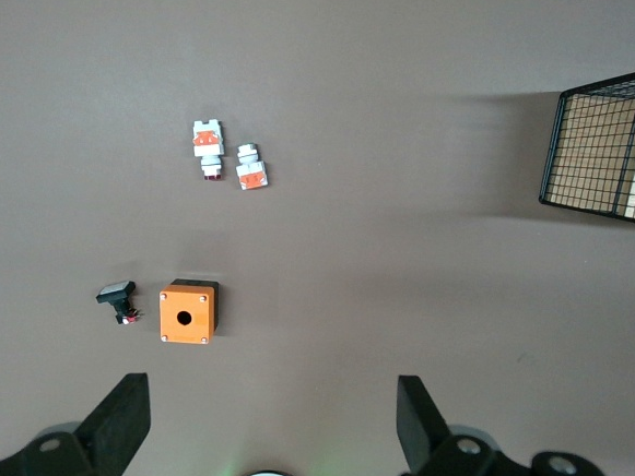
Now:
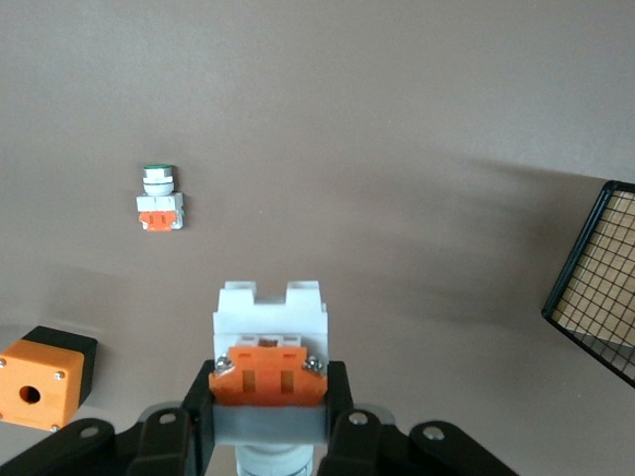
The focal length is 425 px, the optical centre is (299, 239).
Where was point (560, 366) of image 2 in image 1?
[564, 239]
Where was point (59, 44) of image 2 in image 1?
[171, 79]
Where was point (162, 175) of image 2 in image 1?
[249, 148]
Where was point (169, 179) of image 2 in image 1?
[254, 151]
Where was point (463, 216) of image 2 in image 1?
[462, 139]
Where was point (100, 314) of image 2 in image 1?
[218, 262]
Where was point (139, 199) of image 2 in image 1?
[238, 168]
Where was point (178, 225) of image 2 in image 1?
[266, 182]
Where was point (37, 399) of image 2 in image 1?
[190, 320]
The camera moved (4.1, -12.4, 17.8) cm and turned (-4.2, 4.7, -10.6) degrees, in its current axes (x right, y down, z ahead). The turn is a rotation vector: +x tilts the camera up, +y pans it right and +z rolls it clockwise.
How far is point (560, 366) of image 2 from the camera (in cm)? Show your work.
Match in image 1: (564, 239)
Lens distortion: small
Without the rotation = (564, 239) rotated by (4.2, -4.7, 10.6) degrees = (516, 252)
Disparity in y = 252 - 366 = -114 px
Pixels from centre = 252 - 239 = 13 px
Depth = (focal length * move down - pixels from centre * move ahead) / disparity = (425 * (-12.4) - 13 * 17.8) / (-114) = (-5270 - 231.4) / (-114) = -5501.4 / (-114) = 48.3 cm
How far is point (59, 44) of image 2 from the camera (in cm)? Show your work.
Match in image 1: (171, 79)
Lens distortion: small
Without the rotation = (171, 79) rotated by (4.2, -4.7, 10.6) degrees = (164, 12)
Disparity in x = 164 - 59 = 105 px
Pixels from centre = 164 - 299 = -135 px
Depth = (focal length * move right - pixels from centre * move ahead) / disparity = (425 * 4.1 - (-135) * 17.8) / 105 = (1742.5 - (-2403)) / 105 = 4145.5 / 105 = 39.5 cm
